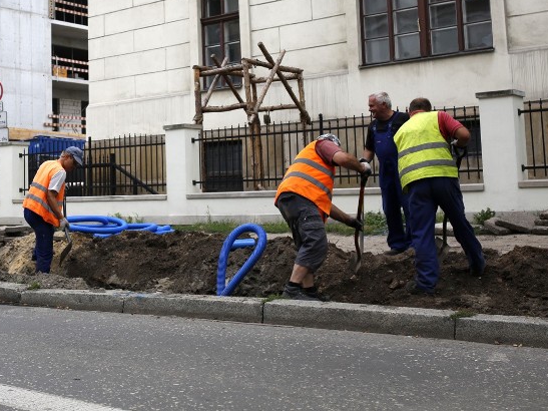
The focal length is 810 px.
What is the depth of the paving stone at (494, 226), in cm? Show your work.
Endpoints: (484, 221), (511, 234)
Real span ≈ 40.3 cm
Apparent span = √((511 − 484)² + (234 − 221)²) = 30 px
Depth = focal length × real span / apparent span = 810 × 40.3 / 30 = 1088.1 cm
